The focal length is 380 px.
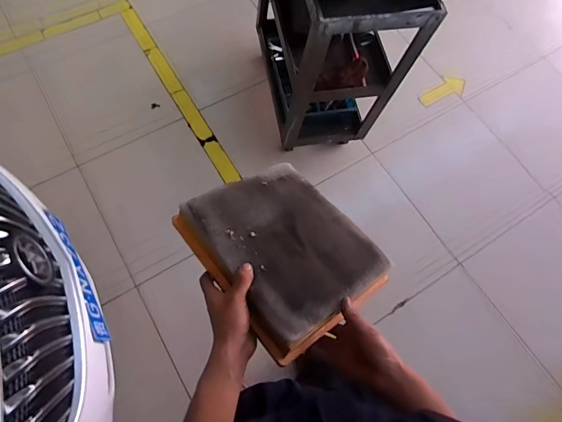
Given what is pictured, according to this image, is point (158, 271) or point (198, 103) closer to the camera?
point (158, 271)

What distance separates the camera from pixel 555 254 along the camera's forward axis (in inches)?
72.05

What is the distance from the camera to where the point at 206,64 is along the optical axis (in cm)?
188.8

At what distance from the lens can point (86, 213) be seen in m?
1.58

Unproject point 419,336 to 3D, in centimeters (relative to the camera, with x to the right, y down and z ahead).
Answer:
(63.6, 58.2, 190.1)

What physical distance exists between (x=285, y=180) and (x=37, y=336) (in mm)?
678

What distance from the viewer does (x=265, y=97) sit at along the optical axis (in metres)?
1.80

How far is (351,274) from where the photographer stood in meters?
0.61

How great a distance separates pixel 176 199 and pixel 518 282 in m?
1.53

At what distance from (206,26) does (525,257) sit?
1905 mm

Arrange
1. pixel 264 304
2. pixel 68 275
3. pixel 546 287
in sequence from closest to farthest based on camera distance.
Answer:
pixel 264 304
pixel 68 275
pixel 546 287

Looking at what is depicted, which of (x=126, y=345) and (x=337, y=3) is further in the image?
(x=126, y=345)

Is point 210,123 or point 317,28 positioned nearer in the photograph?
point 317,28

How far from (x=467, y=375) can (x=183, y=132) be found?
166.5cm

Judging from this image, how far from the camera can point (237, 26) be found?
1.95 m

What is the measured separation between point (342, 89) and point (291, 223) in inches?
35.14

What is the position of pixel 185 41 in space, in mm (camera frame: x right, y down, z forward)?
(-514, -906, 1944)

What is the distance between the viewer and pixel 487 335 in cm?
173.3

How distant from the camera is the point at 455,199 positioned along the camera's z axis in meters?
1.83

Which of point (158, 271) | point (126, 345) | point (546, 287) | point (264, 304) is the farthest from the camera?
point (546, 287)

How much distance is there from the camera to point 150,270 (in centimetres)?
156.6

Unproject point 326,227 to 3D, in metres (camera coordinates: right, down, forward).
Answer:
(0.074, 0.027, 0.655)

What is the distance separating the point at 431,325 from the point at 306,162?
946 mm
